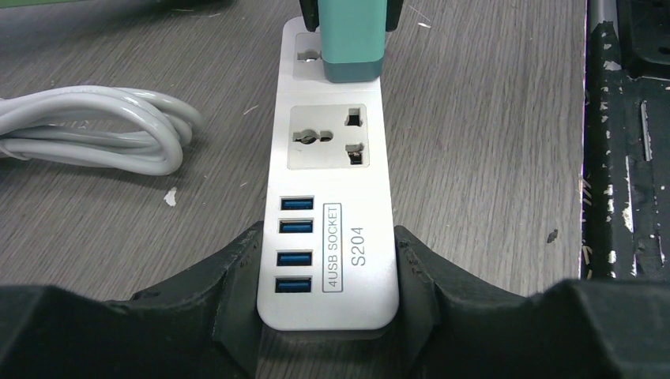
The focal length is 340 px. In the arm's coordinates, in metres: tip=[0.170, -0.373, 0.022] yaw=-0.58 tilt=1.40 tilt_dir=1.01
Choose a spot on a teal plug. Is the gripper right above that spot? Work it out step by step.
Teal plug: at (352, 19)
Where the gripper would land: (329, 232)
Offset right in the picture ≈ 0.015 m
Offset up in the picture ≈ 0.063 m
Picture right, in the arm's axes = (cos(yaw), sin(yaw)) = (cos(-0.58), sin(-0.58)) = (0.836, -0.548)
Picture up, in the arm's axes = (-sin(yaw), cos(yaw)) = (0.548, 0.836)
Move = offset right · picture right + offset up · picture up = 0.015 · (0.836, -0.548) + 0.063 · (0.548, 0.836) = (0.047, 0.044) m
Target = tip + move = (0.170, -0.373) + (0.047, 0.044) = (0.217, -0.329) m
Length of the move = √(0.047² + 0.044²) = 0.064 m
Lined up (within 0.02 m)? 0.064 ≥ 0.02, so no
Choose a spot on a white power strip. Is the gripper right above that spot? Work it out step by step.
White power strip: at (329, 274)
Where the gripper would land: (329, 232)
Offset right in the picture ≈ 0.002 m
Offset up in the picture ≈ -0.025 m
Picture right, in the arm's axes = (cos(yaw), sin(yaw)) = (cos(-0.58), sin(-0.58)) = (0.836, -0.548)
Picture up, in the arm's axes = (-sin(yaw), cos(yaw)) = (0.548, 0.836)
Move = offset right · picture right + offset up · picture up = 0.002 · (0.836, -0.548) + (-0.025) · (0.548, 0.836) = (-0.012, -0.022) m
Target = tip + move = (0.170, -0.373) + (-0.012, -0.022) = (0.158, -0.395) m
Length of the move = √((-0.012)² + (-0.022)²) = 0.025 m
Lined up (within 0.02 m)? 0.025 ≥ 0.02, so no
